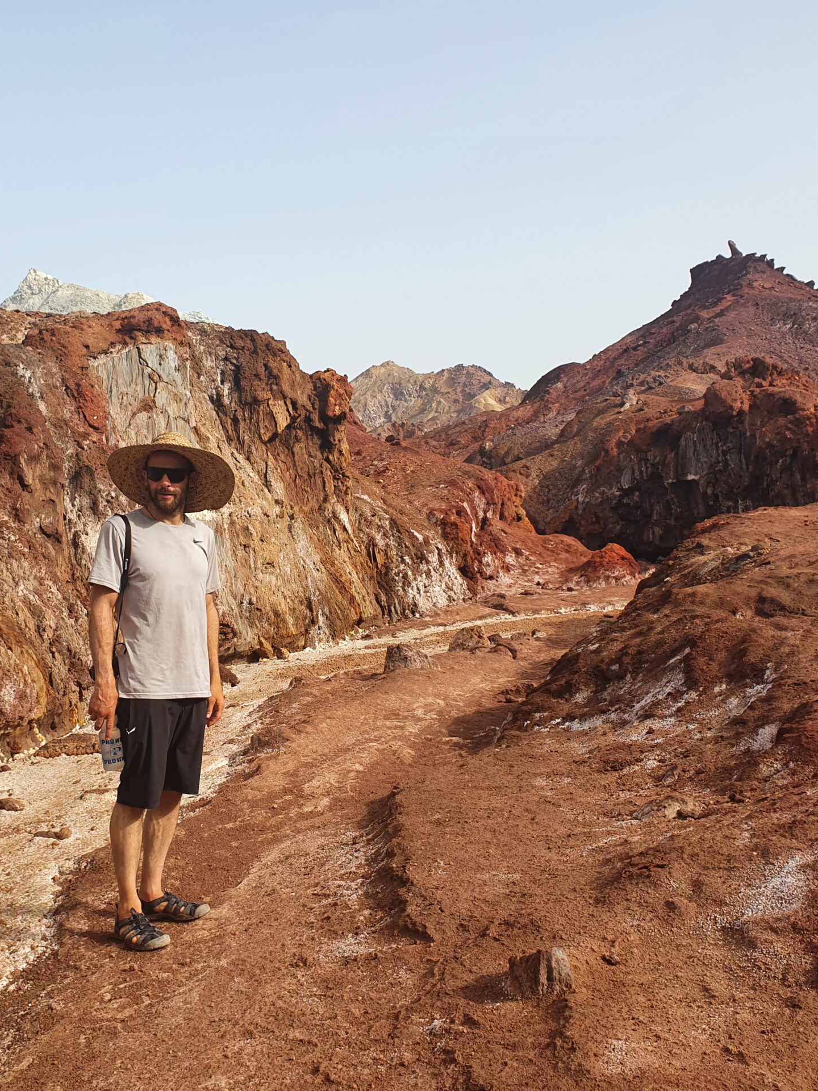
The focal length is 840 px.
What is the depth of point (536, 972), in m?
3.559
